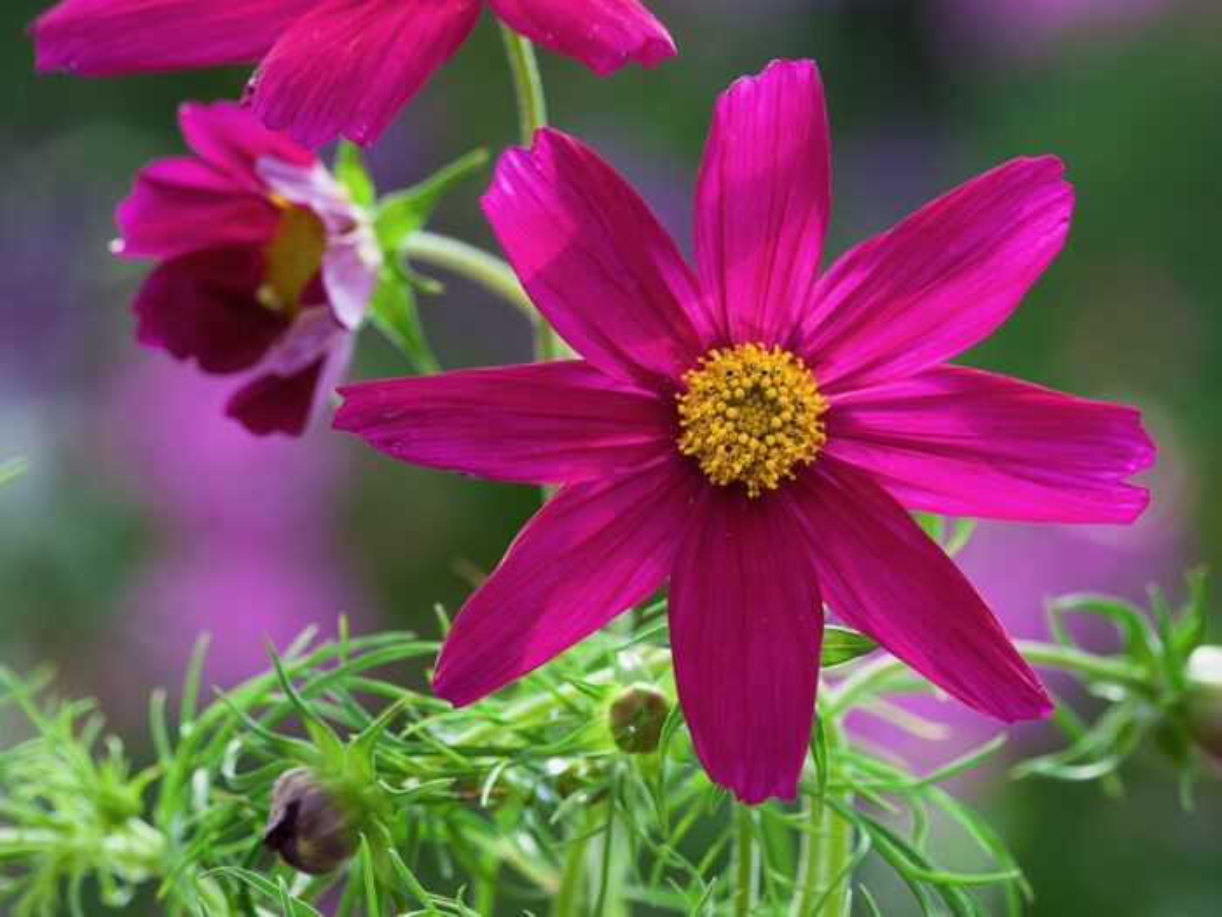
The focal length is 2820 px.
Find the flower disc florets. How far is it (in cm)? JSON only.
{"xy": [751, 416], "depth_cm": 26.5}
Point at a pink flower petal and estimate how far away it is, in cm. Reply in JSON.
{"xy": [514, 423], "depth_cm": 25.6}
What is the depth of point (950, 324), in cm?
26.1
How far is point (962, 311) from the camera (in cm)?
26.0
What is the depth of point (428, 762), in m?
0.279
